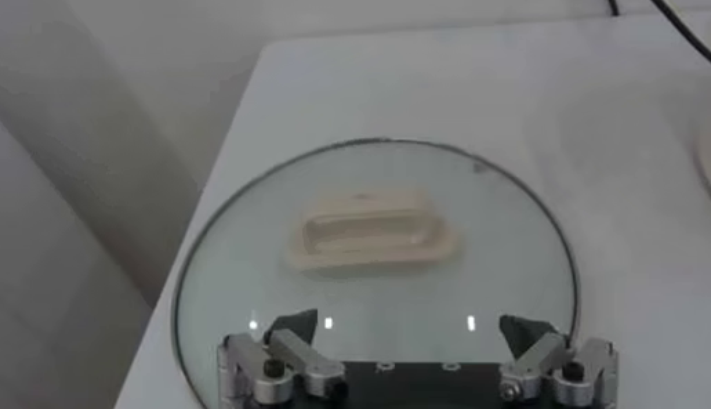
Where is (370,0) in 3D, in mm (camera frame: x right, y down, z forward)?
(20, -250, 561)

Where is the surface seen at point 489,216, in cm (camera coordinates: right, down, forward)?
(10.4, 0.9, 34.5)

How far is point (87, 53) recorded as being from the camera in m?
0.621

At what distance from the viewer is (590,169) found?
0.373 metres

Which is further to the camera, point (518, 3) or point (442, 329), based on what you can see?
point (518, 3)

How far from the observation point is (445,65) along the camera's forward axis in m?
0.510

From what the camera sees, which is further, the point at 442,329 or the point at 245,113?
the point at 245,113

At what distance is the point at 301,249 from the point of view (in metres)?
0.303

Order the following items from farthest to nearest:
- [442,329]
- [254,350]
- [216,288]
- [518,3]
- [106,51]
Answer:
1. [106,51]
2. [518,3]
3. [216,288]
4. [442,329]
5. [254,350]

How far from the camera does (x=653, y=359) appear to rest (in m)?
0.259

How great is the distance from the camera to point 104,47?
61.5cm

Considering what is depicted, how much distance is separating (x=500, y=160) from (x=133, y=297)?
0.619 metres

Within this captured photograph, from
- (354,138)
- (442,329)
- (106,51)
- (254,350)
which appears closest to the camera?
(254,350)

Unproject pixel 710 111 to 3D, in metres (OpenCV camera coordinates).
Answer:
(0.289, -0.076, 0.349)

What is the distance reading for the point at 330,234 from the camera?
0.298m

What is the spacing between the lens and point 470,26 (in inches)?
22.29

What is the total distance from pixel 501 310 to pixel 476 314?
17 mm

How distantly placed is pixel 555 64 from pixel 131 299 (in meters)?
0.693

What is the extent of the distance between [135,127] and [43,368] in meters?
0.343

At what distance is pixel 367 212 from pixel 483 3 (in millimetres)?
403

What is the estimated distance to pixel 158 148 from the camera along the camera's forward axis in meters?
0.724

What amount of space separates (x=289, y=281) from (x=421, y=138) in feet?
0.624

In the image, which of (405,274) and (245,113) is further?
(245,113)
